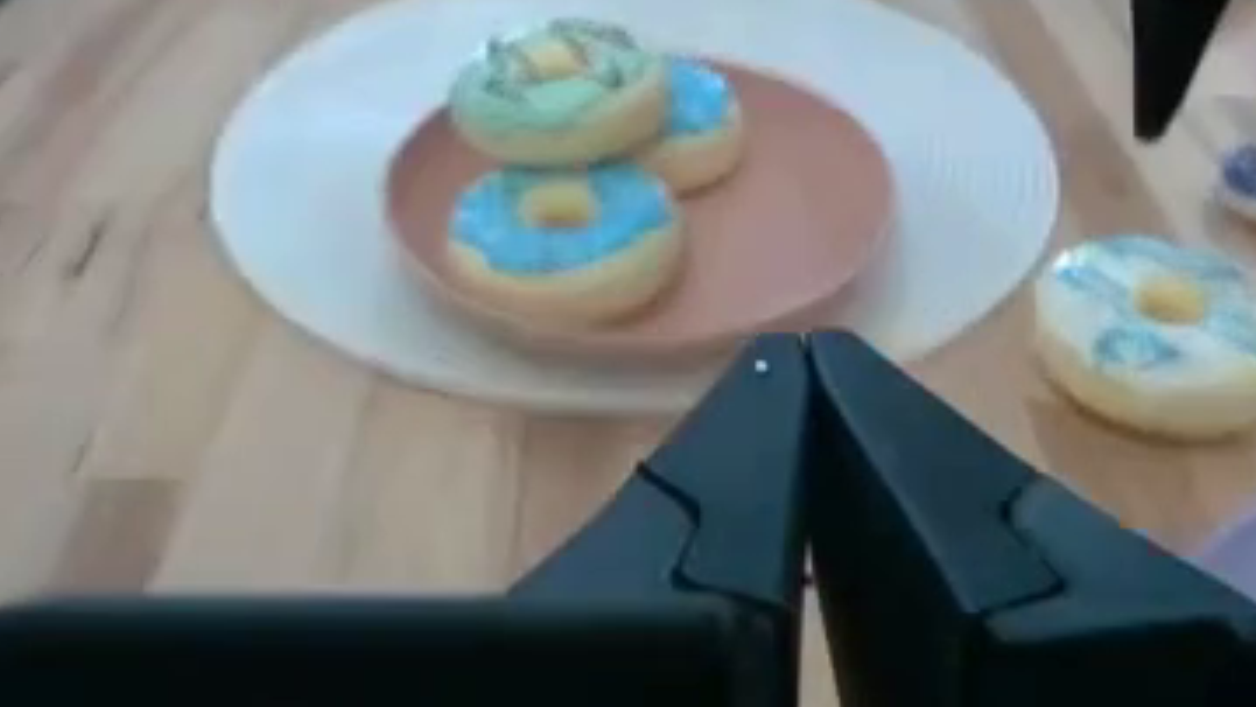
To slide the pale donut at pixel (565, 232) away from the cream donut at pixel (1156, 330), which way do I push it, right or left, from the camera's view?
left
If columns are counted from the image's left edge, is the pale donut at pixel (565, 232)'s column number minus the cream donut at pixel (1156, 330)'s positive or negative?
negative
